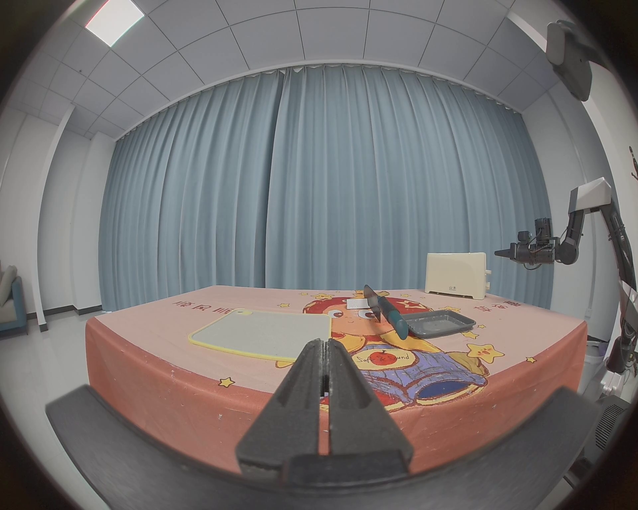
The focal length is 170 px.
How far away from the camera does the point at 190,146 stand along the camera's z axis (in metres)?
1.316

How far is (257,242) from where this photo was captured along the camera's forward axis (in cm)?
120.7

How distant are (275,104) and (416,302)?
184.8 cm

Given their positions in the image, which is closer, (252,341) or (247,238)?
(252,341)

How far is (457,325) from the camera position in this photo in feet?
0.949

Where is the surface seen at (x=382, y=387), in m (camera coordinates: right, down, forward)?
(0.073, 0.154, 0.161)

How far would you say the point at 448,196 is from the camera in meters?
1.136

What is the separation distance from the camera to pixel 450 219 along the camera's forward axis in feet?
3.718

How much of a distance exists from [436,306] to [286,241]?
1013 millimetres

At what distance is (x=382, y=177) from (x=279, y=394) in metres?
1.372

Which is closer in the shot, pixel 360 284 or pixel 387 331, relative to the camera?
pixel 387 331

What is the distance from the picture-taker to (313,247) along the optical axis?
1241 mm

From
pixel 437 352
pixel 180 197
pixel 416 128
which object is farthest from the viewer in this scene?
pixel 180 197

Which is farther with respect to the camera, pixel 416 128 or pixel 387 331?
pixel 416 128

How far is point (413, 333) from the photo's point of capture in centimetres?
27.6

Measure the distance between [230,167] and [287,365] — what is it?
61.08 inches

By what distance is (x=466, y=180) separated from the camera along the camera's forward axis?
3.636 feet

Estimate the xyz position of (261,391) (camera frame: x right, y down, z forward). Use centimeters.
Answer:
(-6.4, 15.4, 15.5)

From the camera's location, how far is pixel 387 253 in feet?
3.844

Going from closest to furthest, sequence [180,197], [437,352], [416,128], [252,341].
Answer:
1. [437,352]
2. [252,341]
3. [416,128]
4. [180,197]

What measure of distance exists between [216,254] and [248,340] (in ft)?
4.062

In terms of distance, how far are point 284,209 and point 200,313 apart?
990mm

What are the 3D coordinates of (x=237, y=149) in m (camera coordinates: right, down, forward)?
(-0.706, -0.907, 1.263)
